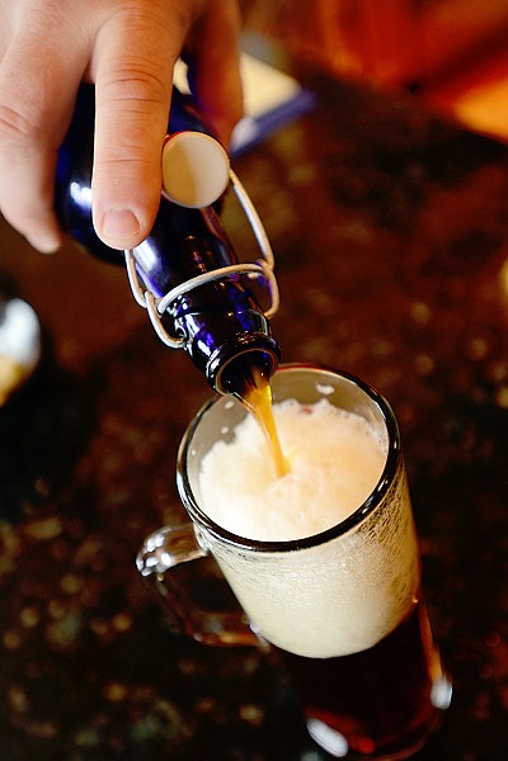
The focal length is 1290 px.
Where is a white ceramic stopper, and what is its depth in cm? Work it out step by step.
Position in the image: (194, 169)
Endpoints: (188, 131), (201, 207)
Span in pixels = sqrt((201 - 188)^2 + (207 - 131)^2) = 77 px
Actual span ≈ 2.7 cm
Depth = focal length * actual span / span in pixels = 1290 * 2.7 / 77 = 45.2 cm
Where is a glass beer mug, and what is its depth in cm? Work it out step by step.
Position in the image: (320, 586)
Endpoints: (225, 400), (404, 757)
Span in pixels = sqrt((404 - 225)^2 + (757 - 400)^2) = 399 px
Actual span ≈ 14.8 cm
Depth = focal length * actual span / span in pixels = 1290 * 14.8 / 399 = 47.8 cm
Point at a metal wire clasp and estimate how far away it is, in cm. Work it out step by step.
Position in the image: (216, 274)
Endpoints: (145, 308), (268, 240)
Span in pixels = sqrt((268 - 145)^2 + (308 - 240)^2) = 141 px
Actual span ≈ 5.0 cm
Depth = focal length * actual span / span in pixels = 1290 * 5.0 / 141 = 45.7 cm
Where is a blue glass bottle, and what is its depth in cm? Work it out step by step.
Position in the image: (174, 263)
Endpoints: (73, 121), (266, 377)
Span in pixels = sqrt((266 - 73)^2 + (377 - 121)^2) = 321 px
Actual span ≈ 11.4 cm
Depth = focal length * actual span / span in pixels = 1290 * 11.4 / 321 = 45.8 cm
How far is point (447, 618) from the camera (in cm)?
54.2
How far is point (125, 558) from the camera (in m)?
0.601
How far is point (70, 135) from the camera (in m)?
0.522
